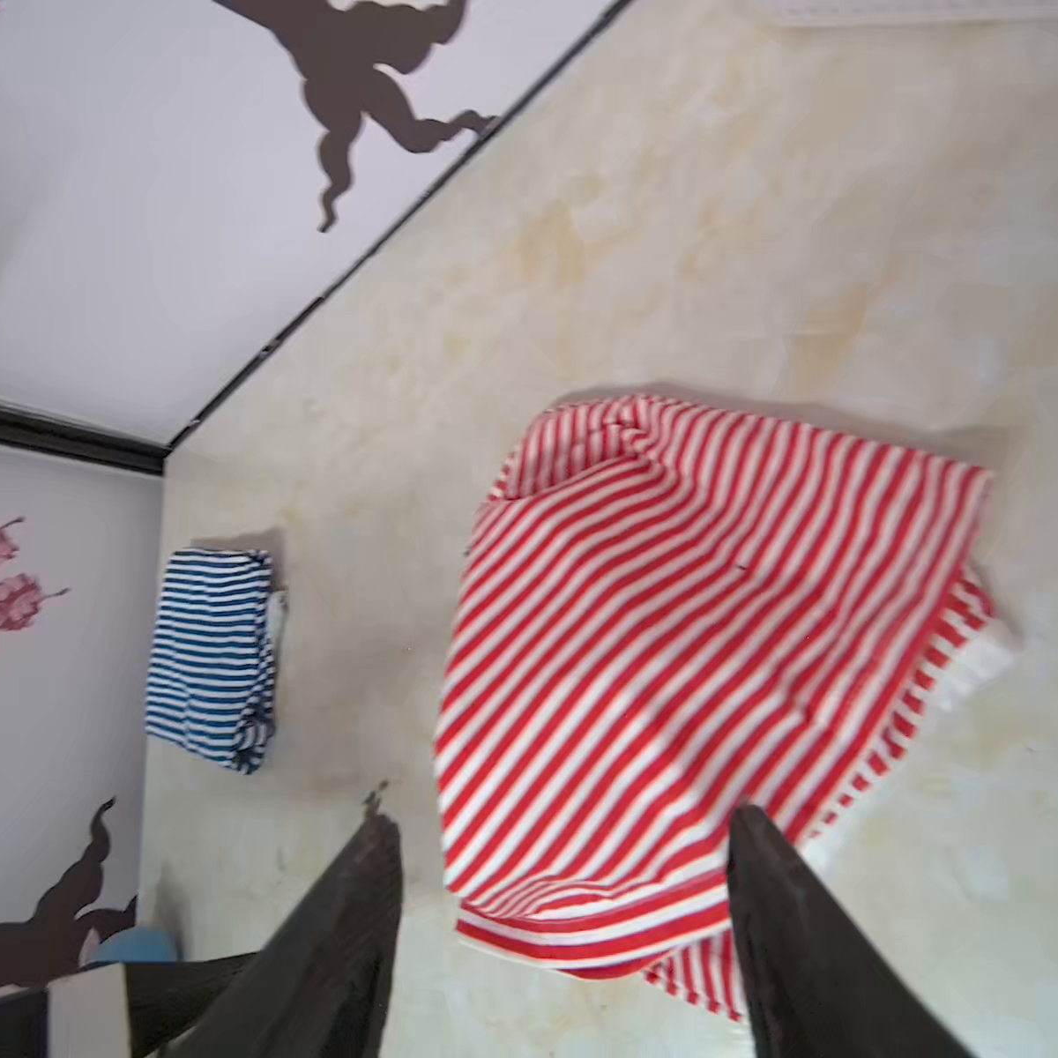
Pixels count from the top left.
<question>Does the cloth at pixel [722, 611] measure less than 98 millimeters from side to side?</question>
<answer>no</answer>
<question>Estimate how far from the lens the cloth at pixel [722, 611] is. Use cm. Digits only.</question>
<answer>24.0</answer>
